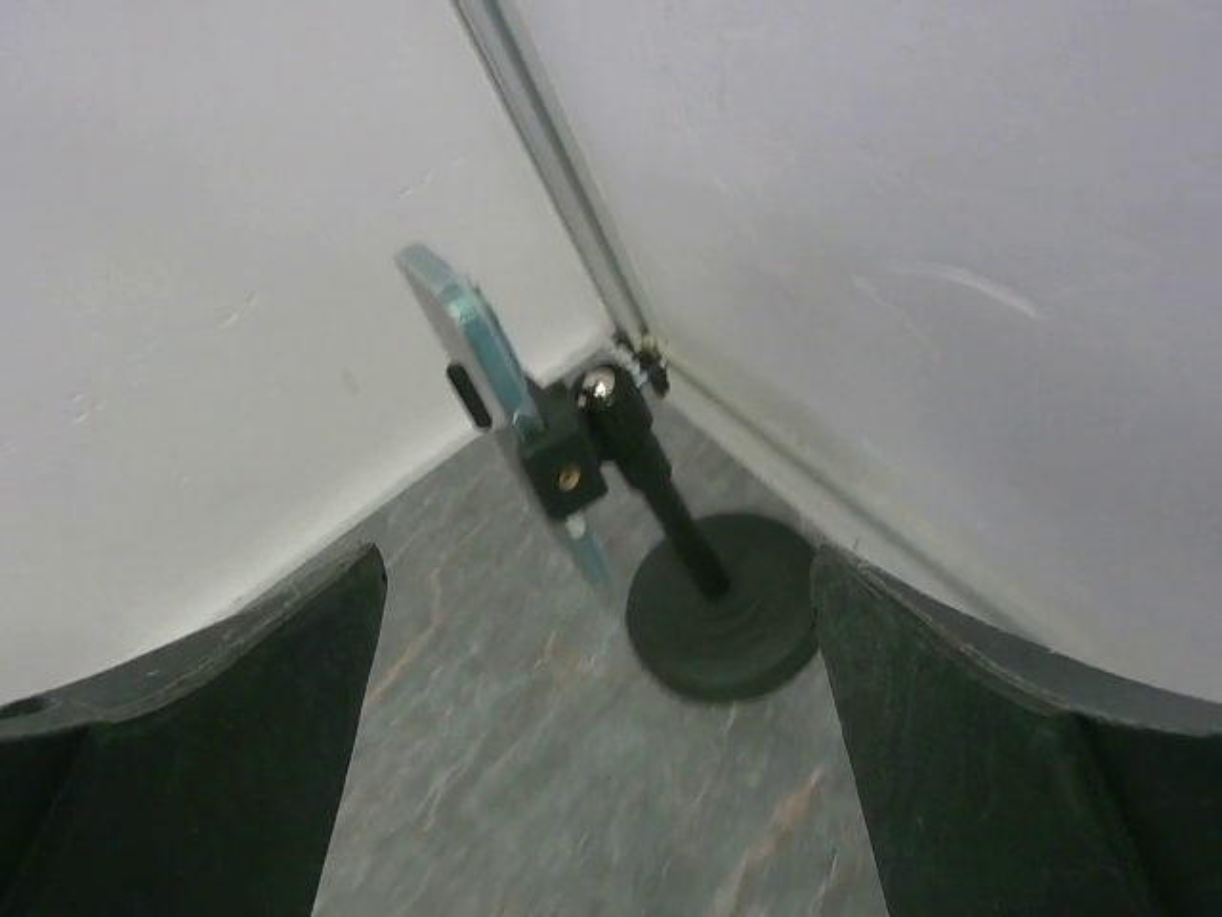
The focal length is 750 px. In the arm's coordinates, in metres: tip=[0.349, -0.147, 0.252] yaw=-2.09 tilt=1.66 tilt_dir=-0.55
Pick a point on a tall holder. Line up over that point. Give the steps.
Tall holder: pixel (718, 597)
Spot straight below the gripper: (826, 897)
Gap right in the image ≈ -0.023 m
Gap up in the image ≈ 0.139 m
Image right, in the arm's axes = (cos(yaw), sin(yaw)) = (cos(-2.09), sin(-2.09)) = (-0.496, -0.868)
Image up, in the arm's axes = (-sin(yaw), cos(yaw)) = (0.868, -0.496)
Move = gap right × image right + gap up × image up = -0.023 × (-0.496, -0.868) + 0.139 × (0.868, -0.496) = (0.132, -0.049) m
Goal = tip + move = (0.349, -0.147) + (0.132, -0.049) = (0.481, -0.196) m
Length of the move = √(0.132² + (-0.049)²) = 0.141 m
Lined up before moving (within 0.02 m)? 0.141 ≥ 0.02, so no
